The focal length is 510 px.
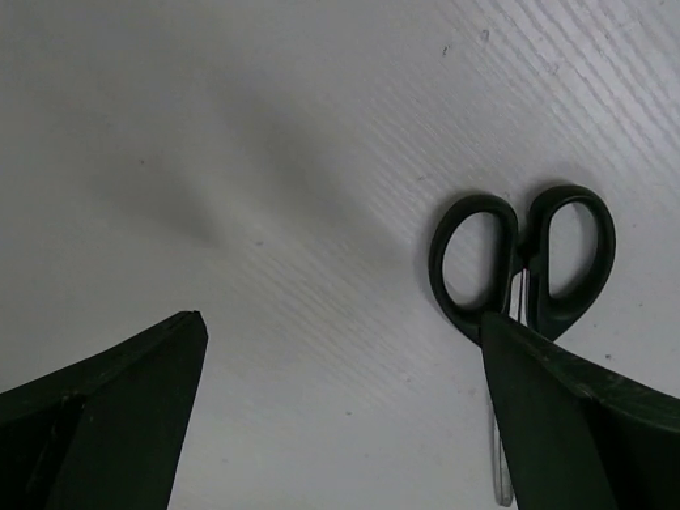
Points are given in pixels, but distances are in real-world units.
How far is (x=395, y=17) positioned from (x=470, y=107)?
3.5cm

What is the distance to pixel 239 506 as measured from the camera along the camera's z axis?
22.9 centimetres

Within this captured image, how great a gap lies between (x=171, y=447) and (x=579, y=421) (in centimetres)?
9.4

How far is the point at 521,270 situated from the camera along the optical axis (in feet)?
0.583

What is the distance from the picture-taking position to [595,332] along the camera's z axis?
195 millimetres

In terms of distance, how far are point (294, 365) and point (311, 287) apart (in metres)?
0.035

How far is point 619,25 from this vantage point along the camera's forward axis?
0.148m

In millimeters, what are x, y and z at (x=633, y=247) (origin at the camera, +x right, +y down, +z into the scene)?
(106, -3, 179)

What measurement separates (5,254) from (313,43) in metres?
0.122

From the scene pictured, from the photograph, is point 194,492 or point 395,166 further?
point 194,492

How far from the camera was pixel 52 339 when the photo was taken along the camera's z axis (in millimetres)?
188

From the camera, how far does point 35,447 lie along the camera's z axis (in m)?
0.075

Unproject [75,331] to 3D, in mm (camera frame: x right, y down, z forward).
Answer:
(-95, 28, 187)

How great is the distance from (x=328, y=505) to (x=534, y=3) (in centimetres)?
21.4

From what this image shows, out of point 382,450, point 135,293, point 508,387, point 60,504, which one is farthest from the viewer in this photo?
point 382,450

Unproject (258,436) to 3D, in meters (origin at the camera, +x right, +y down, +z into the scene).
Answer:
(-0.034, 0.075, 0.211)

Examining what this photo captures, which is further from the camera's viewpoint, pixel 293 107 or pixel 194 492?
pixel 194 492

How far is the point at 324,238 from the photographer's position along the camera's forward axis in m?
0.174

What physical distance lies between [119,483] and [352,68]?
12.1 centimetres

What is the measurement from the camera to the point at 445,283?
0.599 ft

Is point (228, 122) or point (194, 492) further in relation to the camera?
point (194, 492)

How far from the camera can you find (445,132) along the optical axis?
6.31 inches

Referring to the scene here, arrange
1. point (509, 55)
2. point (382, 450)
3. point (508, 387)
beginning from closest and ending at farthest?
1. point (508, 387)
2. point (509, 55)
3. point (382, 450)
